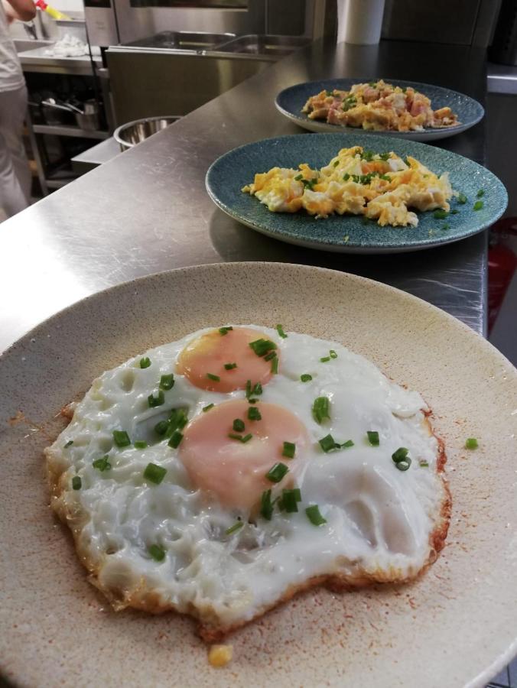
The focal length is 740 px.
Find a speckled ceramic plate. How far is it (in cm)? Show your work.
Position in the image: (352, 225)
Endpoints: (206, 181), (504, 209)
Size in pixels = √((504 − 206)² + (209 − 181)²) = 299 px
Actual size ≈ 26.5 cm
Depth = focal length × actual size ÷ size in pixels = 740 × 26.5 ÷ 299 = 65.6 cm
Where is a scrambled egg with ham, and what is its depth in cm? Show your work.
Position in the image: (356, 187)
Endpoints: (243, 187), (451, 189)
Size in pixels = √((451 − 243)² + (189 − 187)²) = 208 px
Actual size ≈ 18.4 cm
Depth = focal length × actual size ÷ size in pixels = 740 × 18.4 ÷ 208 = 65.5 cm
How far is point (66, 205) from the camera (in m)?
0.72
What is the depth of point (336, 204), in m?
0.65
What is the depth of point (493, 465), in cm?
44.9
